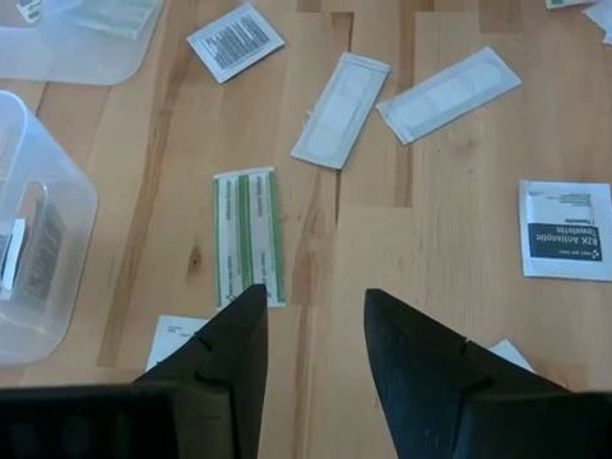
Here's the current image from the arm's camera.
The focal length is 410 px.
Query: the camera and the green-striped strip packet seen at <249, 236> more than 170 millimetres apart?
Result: Yes
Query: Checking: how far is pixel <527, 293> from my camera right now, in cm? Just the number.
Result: 22.8
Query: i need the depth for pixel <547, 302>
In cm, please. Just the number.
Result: 22.6
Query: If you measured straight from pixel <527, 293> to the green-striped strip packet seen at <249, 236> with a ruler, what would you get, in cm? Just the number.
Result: 15.8
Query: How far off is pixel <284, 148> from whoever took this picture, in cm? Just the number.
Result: 27.0
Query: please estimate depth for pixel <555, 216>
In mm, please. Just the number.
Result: 241
